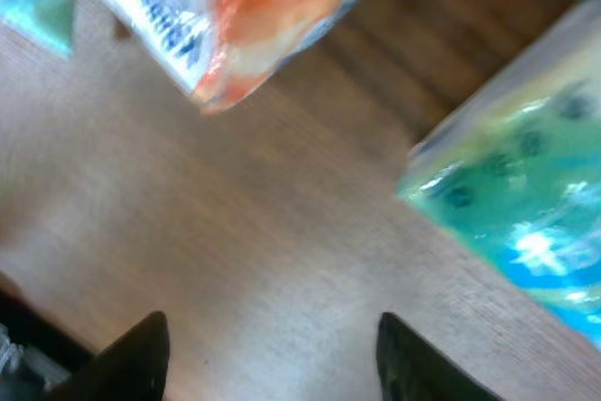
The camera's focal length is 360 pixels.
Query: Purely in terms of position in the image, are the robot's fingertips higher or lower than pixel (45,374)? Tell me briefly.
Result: The robot's fingertips are higher in the image.
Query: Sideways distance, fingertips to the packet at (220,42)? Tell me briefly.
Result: My estimate is 1.0 cm left.
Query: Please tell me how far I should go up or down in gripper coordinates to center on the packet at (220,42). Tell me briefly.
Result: Move the gripper 7.0 cm up.
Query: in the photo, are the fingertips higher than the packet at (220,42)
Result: No.
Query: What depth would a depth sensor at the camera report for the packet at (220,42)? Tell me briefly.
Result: It's 7.7 cm away.
